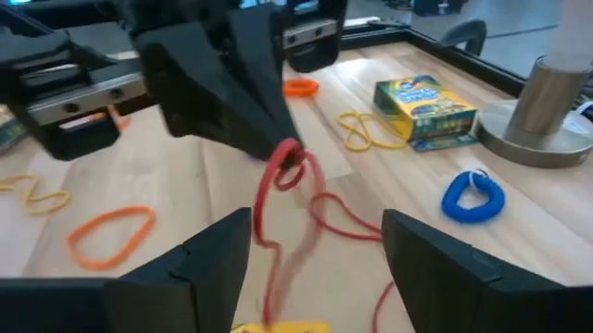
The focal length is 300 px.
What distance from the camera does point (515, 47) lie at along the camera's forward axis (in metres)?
2.753

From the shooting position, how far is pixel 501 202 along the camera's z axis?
0.232 m

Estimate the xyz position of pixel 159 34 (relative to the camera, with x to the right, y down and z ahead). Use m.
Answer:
(-0.058, -0.058, 0.129)

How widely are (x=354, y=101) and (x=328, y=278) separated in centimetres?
25.5

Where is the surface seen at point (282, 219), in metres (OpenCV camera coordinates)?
(-0.010, 0.041, 0.244)

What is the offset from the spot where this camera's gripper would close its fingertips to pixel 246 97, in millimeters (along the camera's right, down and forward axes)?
(-32, -50, 22)

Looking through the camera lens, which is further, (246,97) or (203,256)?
(246,97)

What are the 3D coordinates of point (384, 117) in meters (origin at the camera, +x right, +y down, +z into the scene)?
(0.108, -0.062, 0.355)

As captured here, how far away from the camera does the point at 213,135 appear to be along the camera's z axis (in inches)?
6.10

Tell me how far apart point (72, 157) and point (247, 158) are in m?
0.168

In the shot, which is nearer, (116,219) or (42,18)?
(116,219)

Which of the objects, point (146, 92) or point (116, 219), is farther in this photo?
point (116, 219)

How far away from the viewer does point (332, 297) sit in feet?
0.630

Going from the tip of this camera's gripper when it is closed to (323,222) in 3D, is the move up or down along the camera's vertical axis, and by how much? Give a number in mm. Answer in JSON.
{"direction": "down", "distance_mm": 24}

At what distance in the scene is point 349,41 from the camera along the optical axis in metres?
0.535

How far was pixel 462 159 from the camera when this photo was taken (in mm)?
289

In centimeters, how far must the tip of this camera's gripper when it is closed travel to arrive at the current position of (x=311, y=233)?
12.6

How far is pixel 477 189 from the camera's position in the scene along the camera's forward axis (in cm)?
25.1

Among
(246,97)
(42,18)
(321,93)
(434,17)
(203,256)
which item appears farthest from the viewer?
(434,17)

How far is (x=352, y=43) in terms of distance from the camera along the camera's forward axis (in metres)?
0.539

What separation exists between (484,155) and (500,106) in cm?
7.1

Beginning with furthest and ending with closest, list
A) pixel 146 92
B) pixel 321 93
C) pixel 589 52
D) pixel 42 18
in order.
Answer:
pixel 42 18 > pixel 321 93 > pixel 589 52 > pixel 146 92

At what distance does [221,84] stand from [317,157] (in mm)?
182

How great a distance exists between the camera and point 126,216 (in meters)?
0.255

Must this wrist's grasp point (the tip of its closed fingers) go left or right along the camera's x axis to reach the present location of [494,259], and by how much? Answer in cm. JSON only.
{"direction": "right", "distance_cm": 3.6}

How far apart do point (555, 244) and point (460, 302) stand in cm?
21.2

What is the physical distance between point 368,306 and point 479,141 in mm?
224
